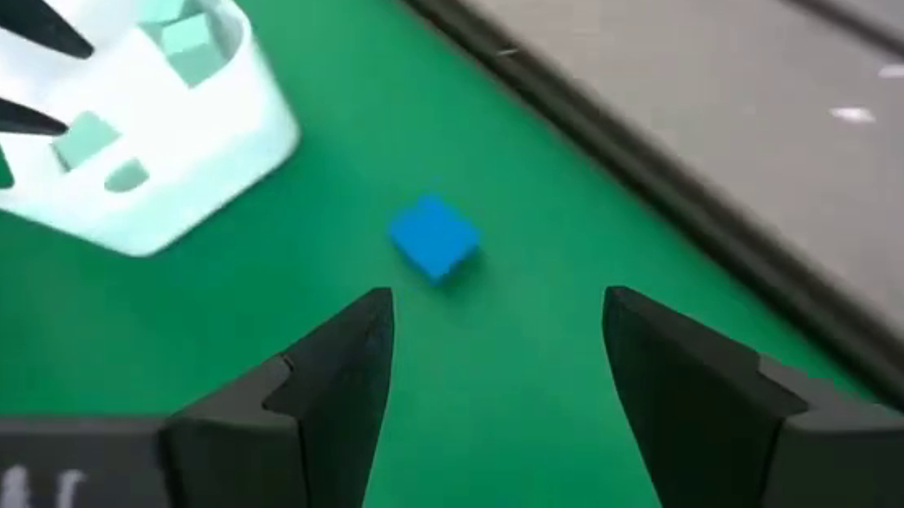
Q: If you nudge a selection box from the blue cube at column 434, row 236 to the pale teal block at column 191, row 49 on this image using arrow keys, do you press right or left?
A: left
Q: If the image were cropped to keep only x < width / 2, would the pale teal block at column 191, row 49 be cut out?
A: no
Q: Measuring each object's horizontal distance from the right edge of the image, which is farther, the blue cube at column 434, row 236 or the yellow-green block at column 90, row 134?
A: the yellow-green block
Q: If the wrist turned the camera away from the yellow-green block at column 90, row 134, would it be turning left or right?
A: right
